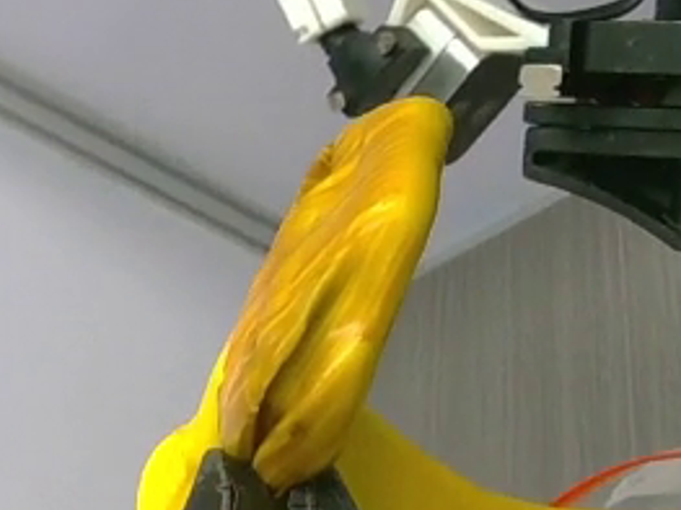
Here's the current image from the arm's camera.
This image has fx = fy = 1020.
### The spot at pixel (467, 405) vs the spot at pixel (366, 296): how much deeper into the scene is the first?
Approx. 0.625 metres.

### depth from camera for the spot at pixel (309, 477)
Approx. 0.129 metres.

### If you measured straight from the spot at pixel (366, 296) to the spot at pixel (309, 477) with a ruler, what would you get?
Approx. 0.026 metres.

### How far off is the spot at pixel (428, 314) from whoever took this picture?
Approx. 0.837 metres.

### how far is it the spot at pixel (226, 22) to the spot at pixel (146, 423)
Approx. 0.308 metres.

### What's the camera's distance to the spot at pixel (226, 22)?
Approx. 0.721 metres.

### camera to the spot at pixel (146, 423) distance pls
Approx. 0.784 metres.

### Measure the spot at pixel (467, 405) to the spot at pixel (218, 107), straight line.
Approx. 0.294 metres.

